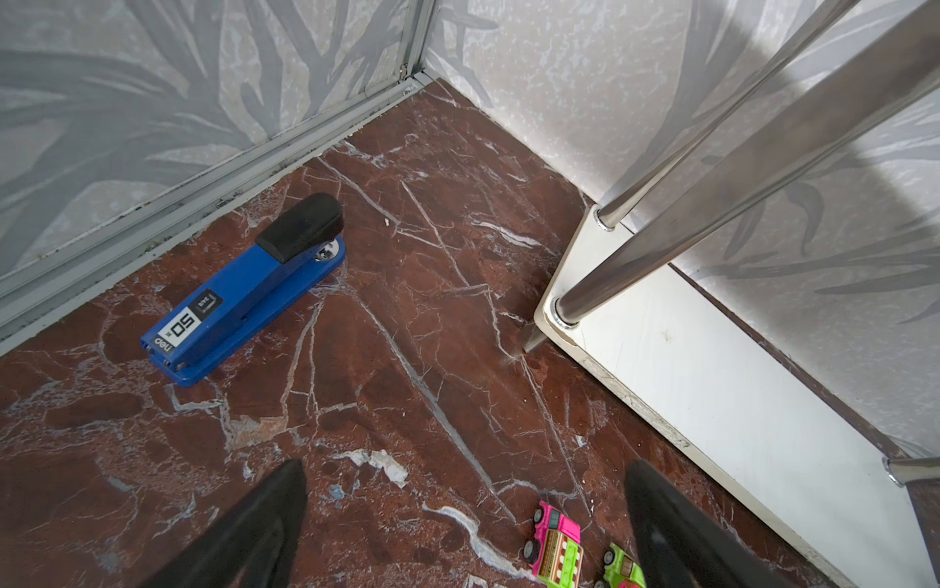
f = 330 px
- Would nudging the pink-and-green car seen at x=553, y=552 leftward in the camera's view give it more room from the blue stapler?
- No.
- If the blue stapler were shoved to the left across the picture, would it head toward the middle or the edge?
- The edge.
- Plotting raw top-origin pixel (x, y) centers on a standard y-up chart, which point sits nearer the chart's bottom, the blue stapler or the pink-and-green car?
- The blue stapler.
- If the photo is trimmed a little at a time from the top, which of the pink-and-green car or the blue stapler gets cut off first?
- The blue stapler.
